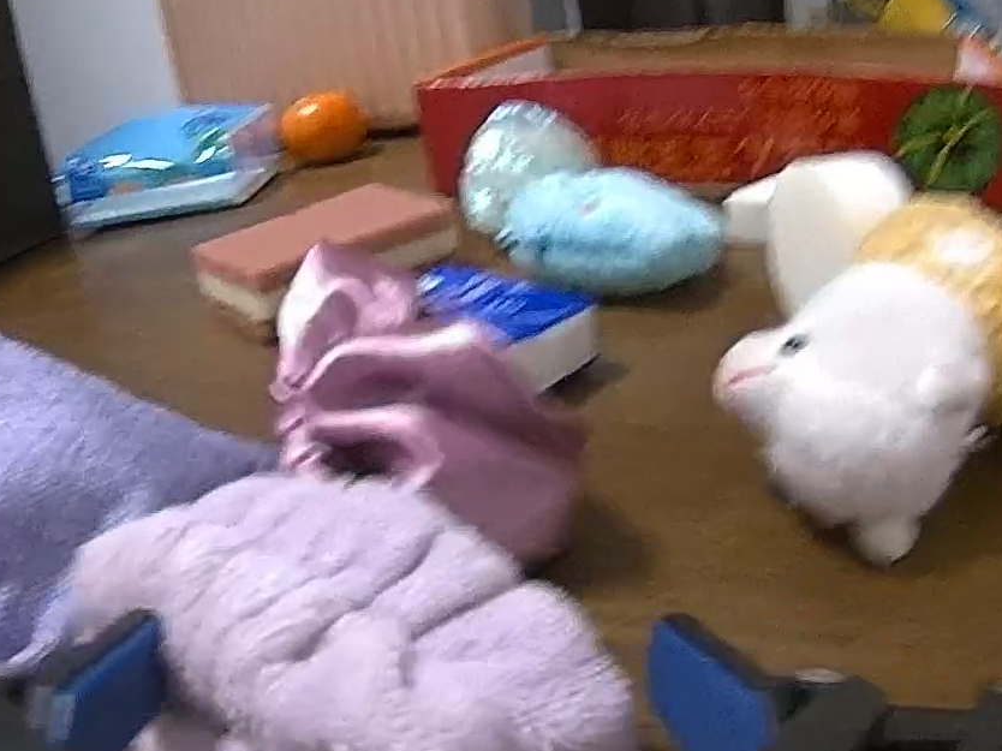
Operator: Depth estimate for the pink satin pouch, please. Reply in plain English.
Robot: The distance between the camera and the pink satin pouch comes out to 195mm.
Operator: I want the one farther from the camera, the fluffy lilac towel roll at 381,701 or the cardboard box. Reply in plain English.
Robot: Of the fluffy lilac towel roll at 381,701 and the cardboard box, the more distant from the viewpoint is the cardboard box.
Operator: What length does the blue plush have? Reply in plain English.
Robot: Taking its longest dimension, the blue plush measures about 90mm.
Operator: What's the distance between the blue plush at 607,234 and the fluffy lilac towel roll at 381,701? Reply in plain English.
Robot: The vector from the blue plush at 607,234 to the fluffy lilac towel roll at 381,701 has a length of 248mm.
